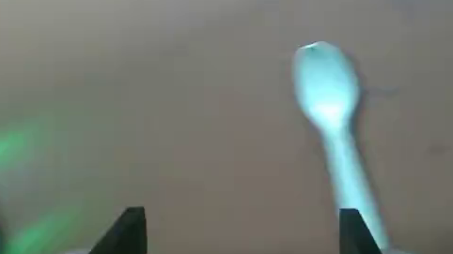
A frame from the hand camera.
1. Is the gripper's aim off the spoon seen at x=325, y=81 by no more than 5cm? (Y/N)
N
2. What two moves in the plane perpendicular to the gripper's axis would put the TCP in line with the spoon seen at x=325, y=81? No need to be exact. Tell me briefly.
Move 4cm to the right and 5cm up.
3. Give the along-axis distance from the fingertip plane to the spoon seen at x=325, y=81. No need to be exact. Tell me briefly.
7cm or so.
